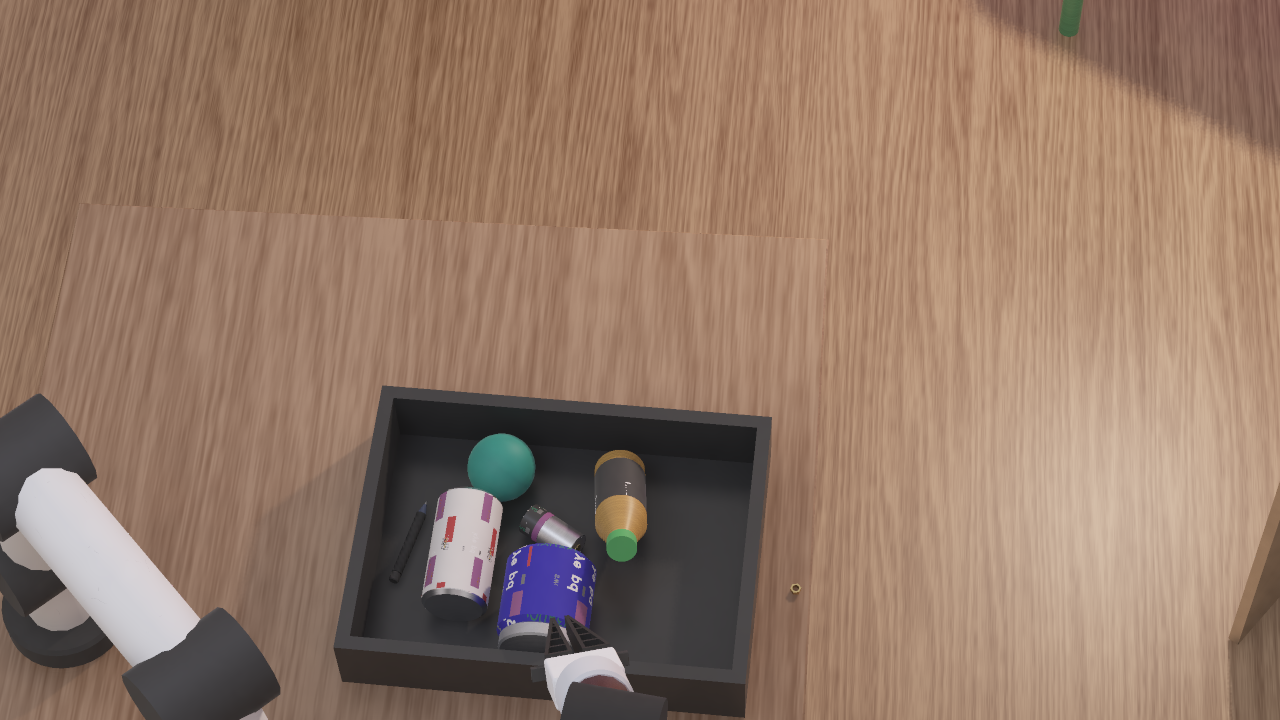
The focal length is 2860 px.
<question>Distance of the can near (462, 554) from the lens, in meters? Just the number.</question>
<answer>2.82</answer>
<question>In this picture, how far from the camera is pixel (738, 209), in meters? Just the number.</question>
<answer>3.86</answer>
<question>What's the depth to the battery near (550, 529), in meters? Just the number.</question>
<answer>2.87</answer>
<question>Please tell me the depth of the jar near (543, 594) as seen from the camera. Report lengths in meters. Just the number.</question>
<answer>2.77</answer>
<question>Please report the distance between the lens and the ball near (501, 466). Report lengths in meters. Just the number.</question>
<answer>2.88</answer>
